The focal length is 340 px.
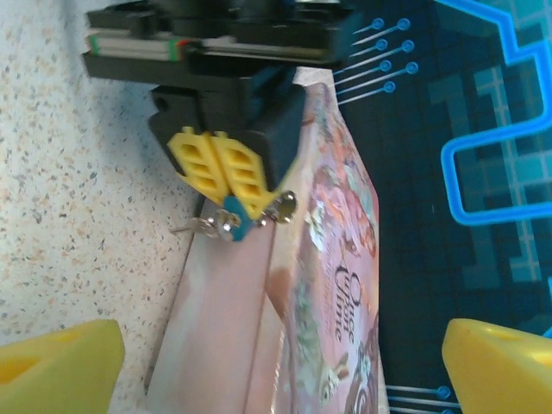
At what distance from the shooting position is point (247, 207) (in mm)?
174

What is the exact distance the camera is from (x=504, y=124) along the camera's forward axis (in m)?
0.482

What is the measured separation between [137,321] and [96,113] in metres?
0.128

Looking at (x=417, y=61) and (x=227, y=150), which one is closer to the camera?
(x=227, y=150)

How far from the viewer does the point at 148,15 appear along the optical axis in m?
0.115

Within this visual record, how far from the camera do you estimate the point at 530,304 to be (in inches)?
18.73

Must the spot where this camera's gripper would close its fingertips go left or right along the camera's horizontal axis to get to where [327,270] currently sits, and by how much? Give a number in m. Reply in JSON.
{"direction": "right", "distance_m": 0.032}

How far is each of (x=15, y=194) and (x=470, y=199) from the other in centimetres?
54.4

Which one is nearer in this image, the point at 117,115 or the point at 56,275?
the point at 56,275

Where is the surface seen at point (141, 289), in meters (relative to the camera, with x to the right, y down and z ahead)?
(-0.085, 0.049, 0.209)

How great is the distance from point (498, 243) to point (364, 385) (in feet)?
1.180

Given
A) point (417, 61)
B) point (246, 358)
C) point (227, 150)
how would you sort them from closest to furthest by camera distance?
point (227, 150), point (246, 358), point (417, 61)

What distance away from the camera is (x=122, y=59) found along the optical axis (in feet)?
0.405

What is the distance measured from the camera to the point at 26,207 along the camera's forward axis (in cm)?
16.3

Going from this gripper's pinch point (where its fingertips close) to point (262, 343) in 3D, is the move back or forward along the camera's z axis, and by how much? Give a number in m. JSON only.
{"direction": "forward", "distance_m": 0.075}

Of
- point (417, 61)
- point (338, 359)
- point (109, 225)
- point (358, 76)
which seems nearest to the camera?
point (109, 225)

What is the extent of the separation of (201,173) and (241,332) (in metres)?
0.084

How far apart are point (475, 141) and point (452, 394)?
39.6 centimetres

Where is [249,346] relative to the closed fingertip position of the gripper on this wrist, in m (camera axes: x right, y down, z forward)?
(-0.015, 0.034, 0.077)

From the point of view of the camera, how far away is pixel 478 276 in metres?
0.507

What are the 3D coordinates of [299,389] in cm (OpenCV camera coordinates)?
(1.1, 9.2, 17.2)

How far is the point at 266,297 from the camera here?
18.0 cm

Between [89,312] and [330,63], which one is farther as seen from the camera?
[89,312]

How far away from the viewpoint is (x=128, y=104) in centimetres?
22.2

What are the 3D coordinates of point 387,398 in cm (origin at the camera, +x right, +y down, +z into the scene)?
(19.1, 32.6, 57.8)

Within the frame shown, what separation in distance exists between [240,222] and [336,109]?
160 mm

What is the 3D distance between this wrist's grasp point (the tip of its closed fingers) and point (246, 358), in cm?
8.6
